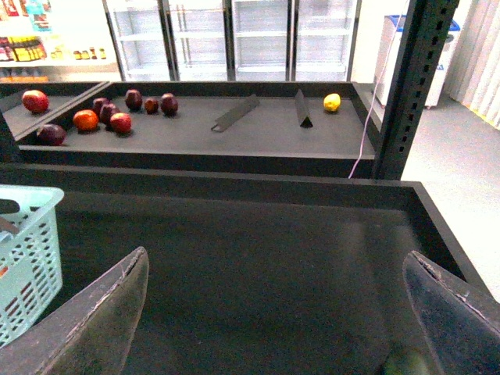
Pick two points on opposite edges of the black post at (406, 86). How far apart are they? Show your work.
Physical size ≈ 7.5 cm
Endpoints: (392, 81), (427, 93)
Apparent size = √((427 − 392)² + (93 − 81)²) = 37 px
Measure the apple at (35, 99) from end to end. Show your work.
Physical size ≈ 9.9 cm
Endpoints: (35, 90), (35, 112)
Apparent size = 112 − 90 = 22 px
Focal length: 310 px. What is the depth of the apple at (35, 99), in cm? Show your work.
Depth = focal length × physical size / apparent size = 310 × 9.9 / 22 = 139.5 cm
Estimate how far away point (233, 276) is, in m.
0.600
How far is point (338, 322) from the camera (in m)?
0.517
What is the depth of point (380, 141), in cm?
77.8
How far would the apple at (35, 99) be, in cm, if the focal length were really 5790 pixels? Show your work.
Depth = focal length × physical size / apparent size = 5790 × 9.9 / 22 = 2605.5 cm
